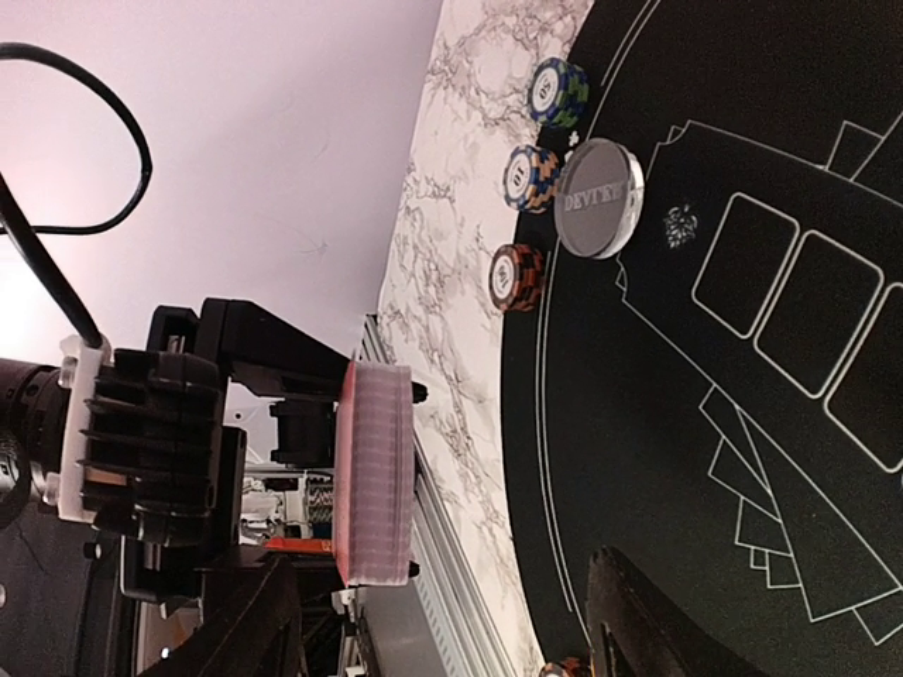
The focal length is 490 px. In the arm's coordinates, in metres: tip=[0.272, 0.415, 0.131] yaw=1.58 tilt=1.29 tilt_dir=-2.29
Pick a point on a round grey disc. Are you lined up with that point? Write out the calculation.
Round grey disc: at (600, 186)
Spot straight below the gripper: (760, 510)
Offset right in the picture ~ -0.059 m
Offset up in the picture ~ 0.149 m
Picture right, in the arm's axes = (cos(yaw), sin(yaw)) = (cos(1.58), sin(1.58)) = (-0.009, 1.000)
Picture up, in the arm's axes = (-sin(yaw), cos(yaw)) = (-1.000, -0.009)
Move = offset right * picture right + offset up * picture up = -0.059 * (-0.009, 1.000) + 0.149 * (-1.000, -0.009) = (-0.148, -0.060) m
New position = tip + move = (0.272, 0.415) + (-0.148, -0.060) = (0.124, 0.355) m
Length of the move = sqrt((-0.148)**2 + (-0.060)**2) = 0.160 m
Lined up (within 0.02 m)? 0.160 >= 0.02, so no
